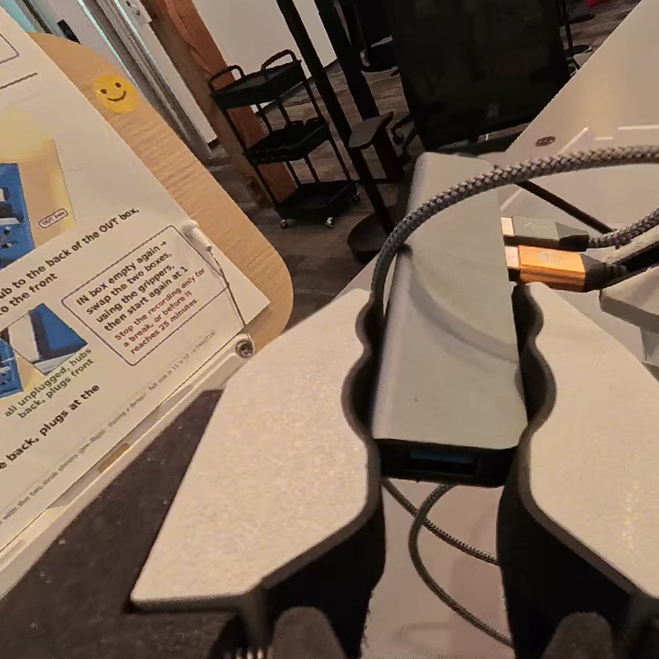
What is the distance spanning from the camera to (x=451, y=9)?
144.5cm

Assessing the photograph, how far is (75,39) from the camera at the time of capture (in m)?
3.75

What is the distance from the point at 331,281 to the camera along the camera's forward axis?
89.88 inches

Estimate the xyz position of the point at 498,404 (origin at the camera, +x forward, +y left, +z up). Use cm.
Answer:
(9.4, -3.2, -1.4)

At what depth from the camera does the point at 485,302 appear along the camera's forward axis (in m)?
0.12

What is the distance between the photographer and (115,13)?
436.0cm

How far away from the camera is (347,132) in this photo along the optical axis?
2.03 meters

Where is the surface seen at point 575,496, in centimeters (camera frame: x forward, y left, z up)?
(6.9, -3.4, -2.3)

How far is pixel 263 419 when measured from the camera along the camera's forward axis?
0.300 ft

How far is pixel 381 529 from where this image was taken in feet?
0.26

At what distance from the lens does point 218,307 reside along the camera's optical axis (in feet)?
1.28
